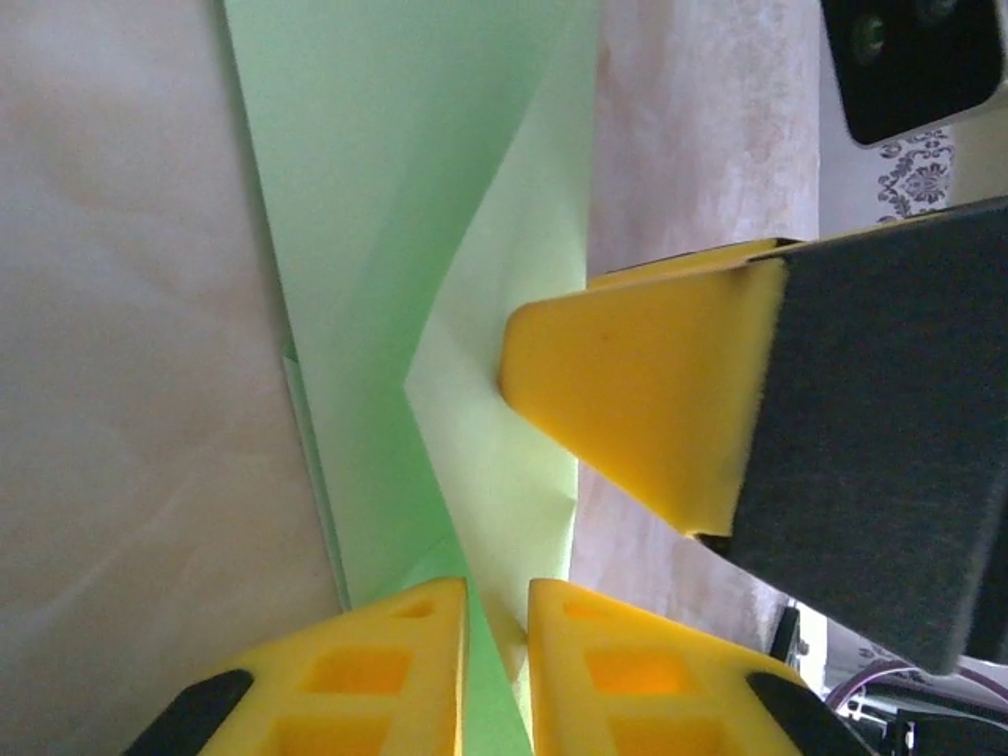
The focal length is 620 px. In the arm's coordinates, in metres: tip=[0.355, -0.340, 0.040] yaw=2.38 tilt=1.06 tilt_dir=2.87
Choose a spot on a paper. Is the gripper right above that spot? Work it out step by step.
Paper: at (421, 129)
Spot straight below the gripper: (394, 582)
Gap right in the image ~ 0.004 m
Gap up in the image ~ 0.077 m
Image right, in the arm's axes = (cos(yaw), sin(yaw)) = (cos(2.38), sin(2.38)) = (-0.724, 0.690)
Image up, in the arm's axes = (-sin(yaw), cos(yaw)) = (-0.690, -0.724)
Move = gap right * image right + gap up * image up = 0.004 * (-0.724, 0.690) + 0.077 * (-0.690, -0.724) = (-0.056, -0.053) m
New position = tip + move = (0.355, -0.340) + (-0.056, -0.053) = (0.299, -0.393) m
Length of the move = sqrt((-0.056)**2 + (-0.053)**2) = 0.077 m
Lined up (within 0.02 m)? 0.077 >= 0.02, so no
